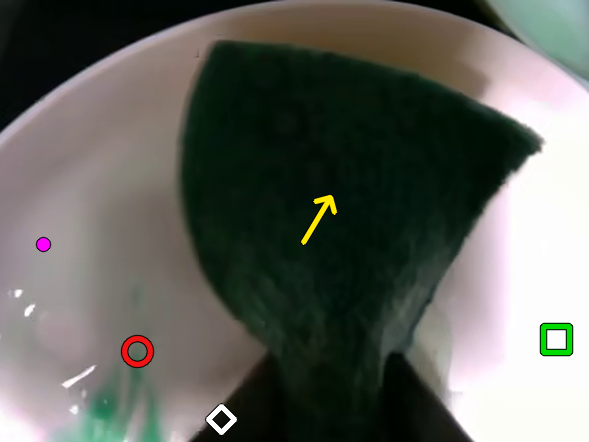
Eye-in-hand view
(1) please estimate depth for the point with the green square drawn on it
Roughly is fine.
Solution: Around 118 millimetres
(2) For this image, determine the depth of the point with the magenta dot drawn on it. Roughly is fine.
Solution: Around 93 millimetres
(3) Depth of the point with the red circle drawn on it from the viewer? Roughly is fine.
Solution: Around 101 millimetres
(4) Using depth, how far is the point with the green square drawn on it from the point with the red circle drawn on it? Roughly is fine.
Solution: Around 109 millimetres
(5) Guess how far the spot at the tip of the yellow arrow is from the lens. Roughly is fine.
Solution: Around 80 millimetres
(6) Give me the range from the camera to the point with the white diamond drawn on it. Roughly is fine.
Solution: Around 65 millimetres
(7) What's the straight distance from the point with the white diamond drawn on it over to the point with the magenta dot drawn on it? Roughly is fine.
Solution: Around 54 millimetres
